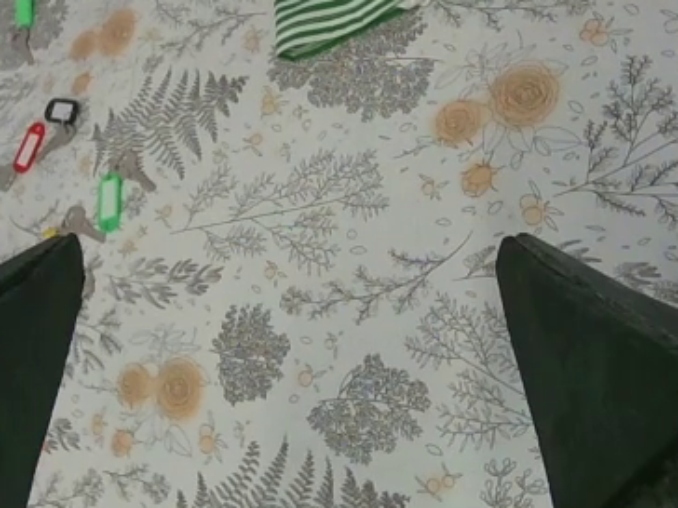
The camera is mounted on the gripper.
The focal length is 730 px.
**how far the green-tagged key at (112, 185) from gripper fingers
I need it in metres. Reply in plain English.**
From the end effector fingertips to the green-tagged key at (112, 185) it is 0.445 metres.

